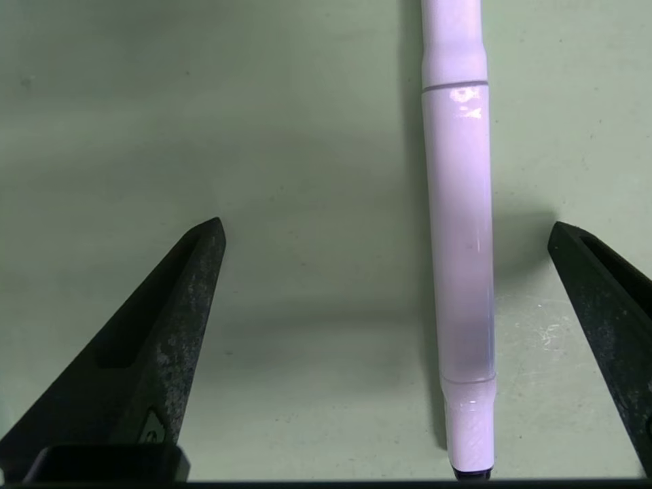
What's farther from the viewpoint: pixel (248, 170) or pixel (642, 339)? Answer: Pixel (248, 170) lies farther out.
